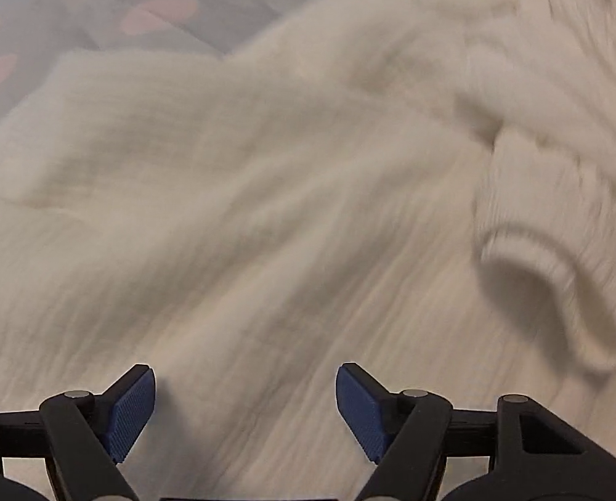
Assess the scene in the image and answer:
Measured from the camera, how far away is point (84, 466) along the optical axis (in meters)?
0.065

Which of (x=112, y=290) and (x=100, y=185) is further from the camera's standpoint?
(x=100, y=185)

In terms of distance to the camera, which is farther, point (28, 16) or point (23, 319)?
point (28, 16)

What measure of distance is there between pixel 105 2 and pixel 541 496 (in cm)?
49.8

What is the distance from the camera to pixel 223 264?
0.177 meters

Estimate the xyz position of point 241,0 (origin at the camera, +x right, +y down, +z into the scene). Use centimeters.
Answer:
(-5.1, -21.7, 35.4)

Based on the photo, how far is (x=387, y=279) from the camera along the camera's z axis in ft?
0.574

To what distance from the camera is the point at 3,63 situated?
0.352 m

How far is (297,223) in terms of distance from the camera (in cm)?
18.0

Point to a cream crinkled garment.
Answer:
(246, 222)

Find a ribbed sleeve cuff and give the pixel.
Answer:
[541, 207]

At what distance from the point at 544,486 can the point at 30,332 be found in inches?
7.05

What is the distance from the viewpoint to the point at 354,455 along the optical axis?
15.9 cm

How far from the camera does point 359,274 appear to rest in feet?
0.574

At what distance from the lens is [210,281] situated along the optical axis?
17.5 cm

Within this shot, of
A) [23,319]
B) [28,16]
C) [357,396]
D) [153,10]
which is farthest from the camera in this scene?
[28,16]

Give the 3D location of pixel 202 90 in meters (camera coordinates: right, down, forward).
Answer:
(-0.045, -0.072, 0.193)

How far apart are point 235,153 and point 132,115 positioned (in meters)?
0.050

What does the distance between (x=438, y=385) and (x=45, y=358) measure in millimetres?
152
